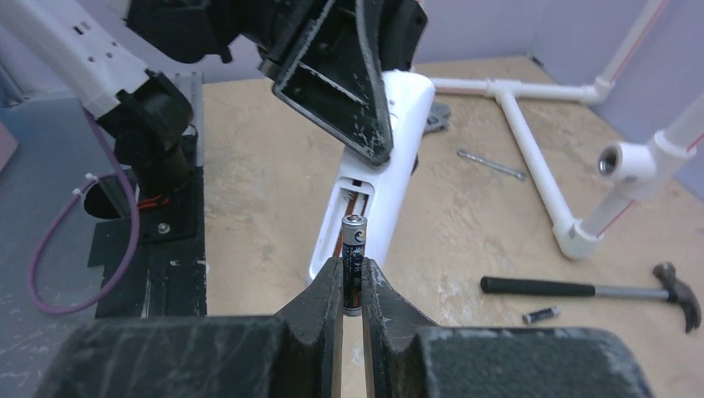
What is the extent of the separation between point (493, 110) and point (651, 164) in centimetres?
37.2

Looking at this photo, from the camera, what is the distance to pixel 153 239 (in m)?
0.432

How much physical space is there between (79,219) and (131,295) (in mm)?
144

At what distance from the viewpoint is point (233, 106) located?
0.633m

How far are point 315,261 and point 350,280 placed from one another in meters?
0.100

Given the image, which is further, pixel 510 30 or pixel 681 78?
pixel 510 30

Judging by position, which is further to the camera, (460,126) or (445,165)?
(460,126)

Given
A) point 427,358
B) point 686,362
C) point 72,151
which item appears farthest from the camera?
point 72,151

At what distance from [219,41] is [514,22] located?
2.405ft

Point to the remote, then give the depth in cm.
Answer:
[384,170], 19.6 cm

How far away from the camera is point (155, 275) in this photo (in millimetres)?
407

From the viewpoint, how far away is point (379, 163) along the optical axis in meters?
0.190

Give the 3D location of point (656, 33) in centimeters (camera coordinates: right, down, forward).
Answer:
(49.9, -27.1, 58.1)

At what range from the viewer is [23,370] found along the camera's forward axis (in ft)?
1.097

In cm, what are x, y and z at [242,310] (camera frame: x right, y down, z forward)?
(-11.6, 11.9, 38.3)

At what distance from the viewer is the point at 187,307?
1.261ft

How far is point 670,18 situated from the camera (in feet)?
1.837

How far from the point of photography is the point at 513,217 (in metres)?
0.488
